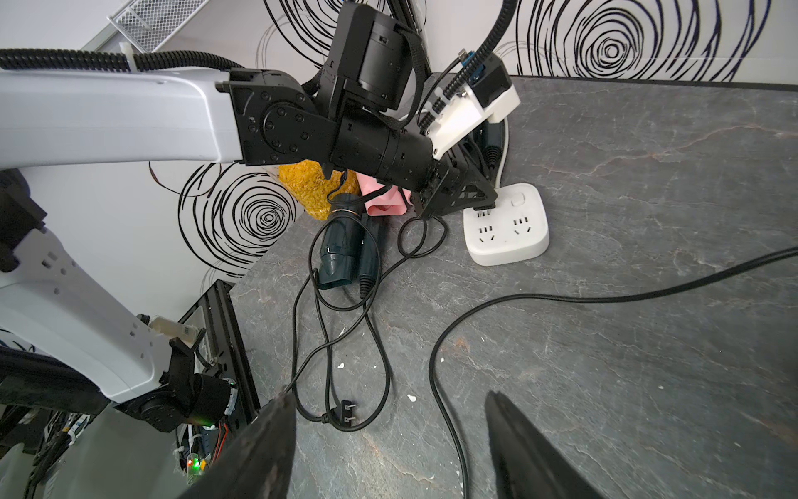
- the plug located at (342,413) side relative to gripper (left/right): Left
- the white power strip located at (508,229) side relative to gripper (left/right): Right
- the white power strip located at (508,229) forward offset from the gripper tips along the gripper's pointing direction: 26 cm
